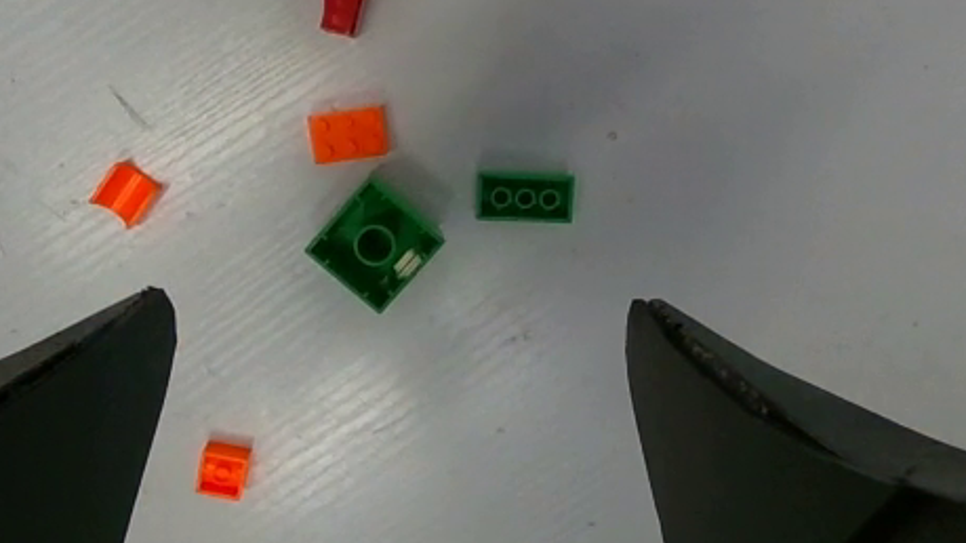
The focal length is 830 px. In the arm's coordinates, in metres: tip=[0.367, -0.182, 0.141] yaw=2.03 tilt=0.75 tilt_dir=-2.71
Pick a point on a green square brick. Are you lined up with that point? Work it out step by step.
Green square brick: at (375, 240)
Where the gripper would land if it went straight down: (405, 222)
Gap right in the picture ≈ -0.009 m
Gap up in the picture ≈ -0.007 m
Picture right, in the arm's axes = (cos(yaw), sin(yaw)) = (cos(2.03), sin(2.03)) = (-0.443, 0.896)
Picture up, in the arm's axes = (-sin(yaw), cos(yaw)) = (-0.896, -0.443)
Move = gap right · picture right + gap up · picture up = -0.009 · (-0.443, 0.896) + (-0.007) · (-0.896, -0.443) = (0.010, -0.005) m
New position = tip + move = (0.367, -0.182) + (0.010, -0.005) = (0.377, -0.187) m
Distance to move = √(0.010² + (-0.005)²) = 0.011 m
Lined up (within 0.02 m)? 0.011 < 0.02, so yes
